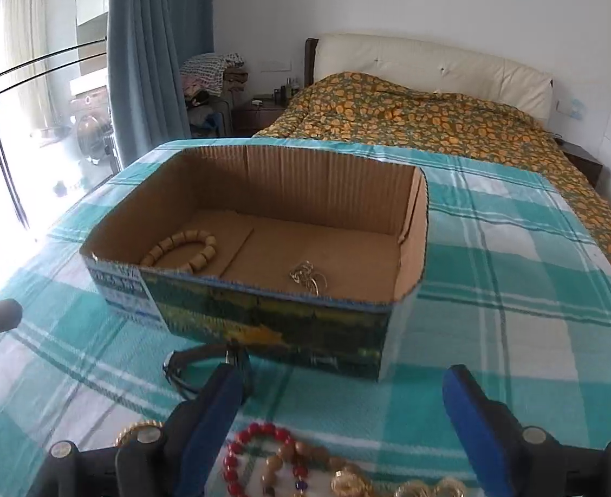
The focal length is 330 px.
Distance of the point at (590, 71) from the lens? I need it in m.

1.54

Give the depth of the point at (326, 96) relative to the camera. I need it in m.

1.91

Estimate how far from the lens the point at (349, 463) is. I need it in m.

0.18

farther from camera: the point at (341, 13) or the point at (153, 37)?

point at (341, 13)

